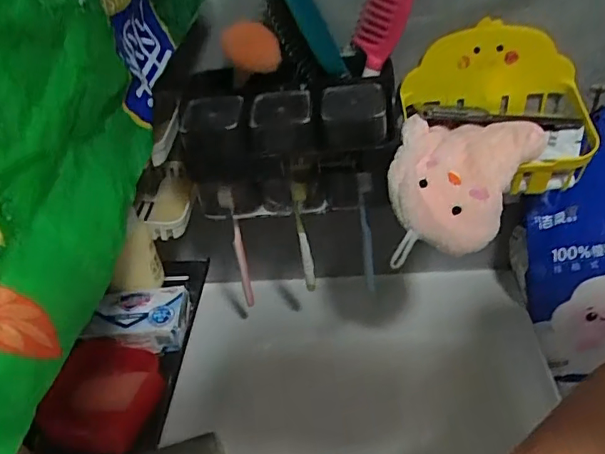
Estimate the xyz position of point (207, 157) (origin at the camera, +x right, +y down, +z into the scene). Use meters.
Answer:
(-0.093, -0.068, 0.525)

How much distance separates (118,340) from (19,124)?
1.087 feet

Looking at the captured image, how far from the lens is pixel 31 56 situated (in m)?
0.218

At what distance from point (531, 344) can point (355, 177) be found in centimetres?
36.2

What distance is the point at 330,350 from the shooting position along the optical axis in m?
0.734

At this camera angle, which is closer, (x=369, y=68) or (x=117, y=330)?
(x=117, y=330)

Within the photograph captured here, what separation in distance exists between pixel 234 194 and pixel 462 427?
1.434 ft

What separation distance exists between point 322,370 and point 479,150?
14.26 inches

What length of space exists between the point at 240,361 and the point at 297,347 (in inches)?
3.17

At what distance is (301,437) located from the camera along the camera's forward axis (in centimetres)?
70.4

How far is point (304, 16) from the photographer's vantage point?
2.244ft

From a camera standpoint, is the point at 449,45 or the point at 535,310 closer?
the point at 449,45

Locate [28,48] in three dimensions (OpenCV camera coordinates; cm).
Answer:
(-10.9, -7.1, 21.4)

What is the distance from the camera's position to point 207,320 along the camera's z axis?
744 millimetres

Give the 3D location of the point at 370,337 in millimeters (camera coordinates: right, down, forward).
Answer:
(94, 152, 744)

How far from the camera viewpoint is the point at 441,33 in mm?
624

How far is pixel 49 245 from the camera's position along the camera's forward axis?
0.712ft

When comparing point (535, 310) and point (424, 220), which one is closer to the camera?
point (424, 220)

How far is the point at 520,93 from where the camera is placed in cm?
63.7

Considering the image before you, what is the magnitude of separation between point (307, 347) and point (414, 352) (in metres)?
0.145

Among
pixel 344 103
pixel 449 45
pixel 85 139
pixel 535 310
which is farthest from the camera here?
pixel 535 310

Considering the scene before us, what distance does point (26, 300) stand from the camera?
199 millimetres

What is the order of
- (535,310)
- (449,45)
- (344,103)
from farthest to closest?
(535,310) > (449,45) > (344,103)
